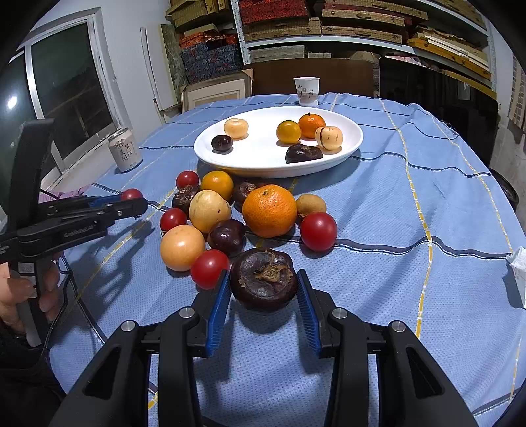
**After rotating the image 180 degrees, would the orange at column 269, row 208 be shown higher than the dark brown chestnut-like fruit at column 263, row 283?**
No

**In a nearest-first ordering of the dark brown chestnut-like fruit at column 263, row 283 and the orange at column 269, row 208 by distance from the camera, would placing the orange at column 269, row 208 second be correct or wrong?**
Correct

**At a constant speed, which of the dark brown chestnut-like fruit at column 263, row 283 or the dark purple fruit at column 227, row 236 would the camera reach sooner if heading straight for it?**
The dark brown chestnut-like fruit

